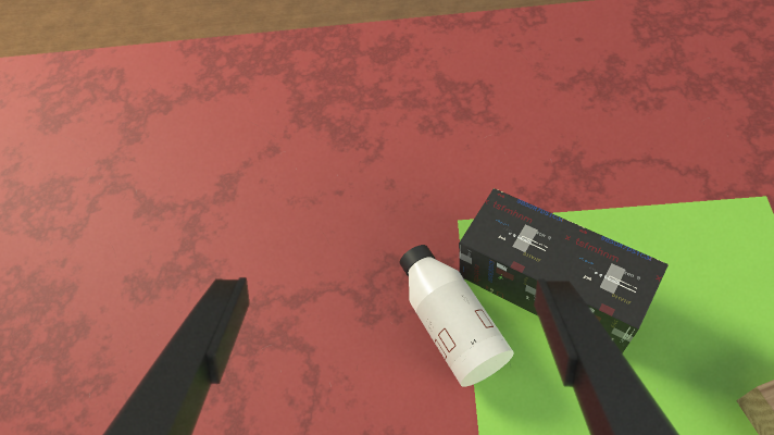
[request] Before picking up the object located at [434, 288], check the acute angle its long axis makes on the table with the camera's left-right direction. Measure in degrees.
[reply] 62
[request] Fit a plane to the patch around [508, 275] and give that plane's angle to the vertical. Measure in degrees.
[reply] 0
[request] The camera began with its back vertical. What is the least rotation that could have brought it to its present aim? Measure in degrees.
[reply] 58
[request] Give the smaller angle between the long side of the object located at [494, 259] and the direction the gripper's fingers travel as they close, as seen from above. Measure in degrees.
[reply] 32
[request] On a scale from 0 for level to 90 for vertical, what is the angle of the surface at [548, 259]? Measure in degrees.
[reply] 0
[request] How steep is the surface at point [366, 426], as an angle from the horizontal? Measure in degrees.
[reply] 0
